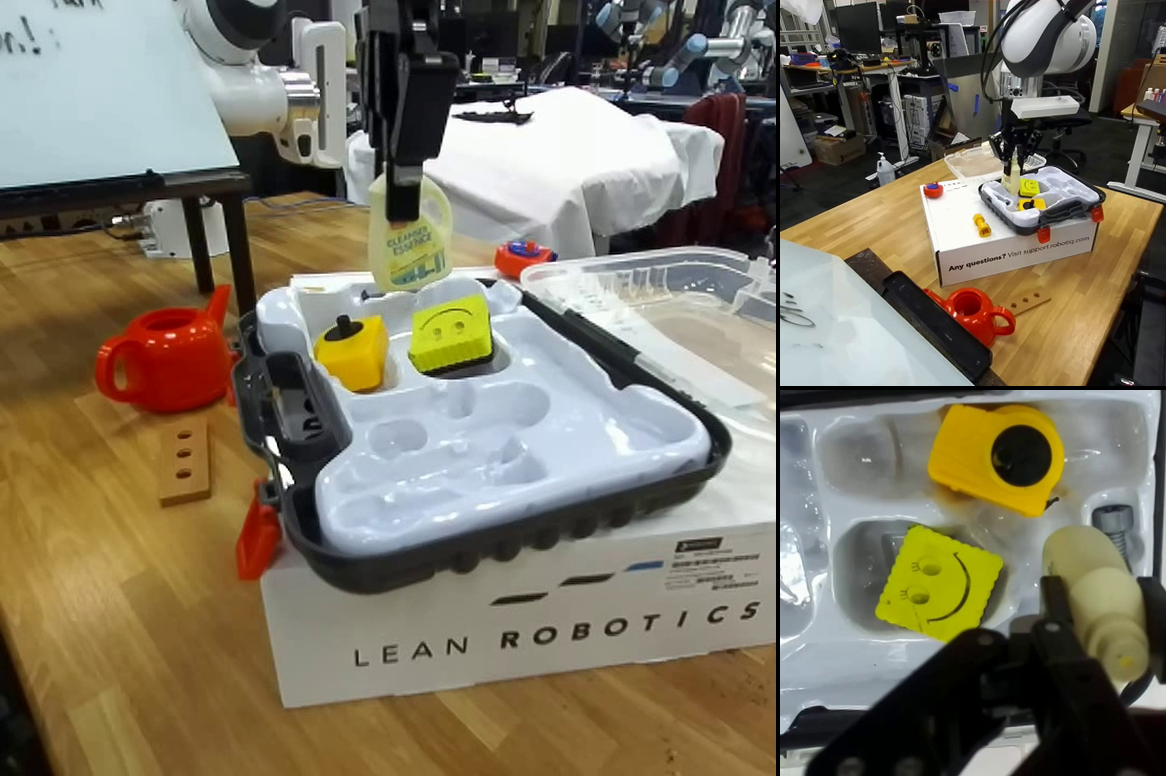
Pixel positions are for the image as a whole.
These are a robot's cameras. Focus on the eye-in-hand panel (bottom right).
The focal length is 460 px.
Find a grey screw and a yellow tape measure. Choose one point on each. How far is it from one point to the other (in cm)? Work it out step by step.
Grey screw: pixel (1112, 518), depth ≈ 22.8 cm
Yellow tape measure: pixel (988, 449), depth ≈ 22.1 cm
Offset across the image ≈ 6.9 cm
Depth offset = 22.8 - 22.1 = 0.7 cm
Straight-line distance = √(offset across the image² + depth offset²) = √(6.9² + 0.7²) = 6.9 cm
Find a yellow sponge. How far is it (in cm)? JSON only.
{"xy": [943, 581], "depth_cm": 22.5}
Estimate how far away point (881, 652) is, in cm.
25.9
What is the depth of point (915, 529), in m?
0.225
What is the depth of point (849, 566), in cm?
23.7
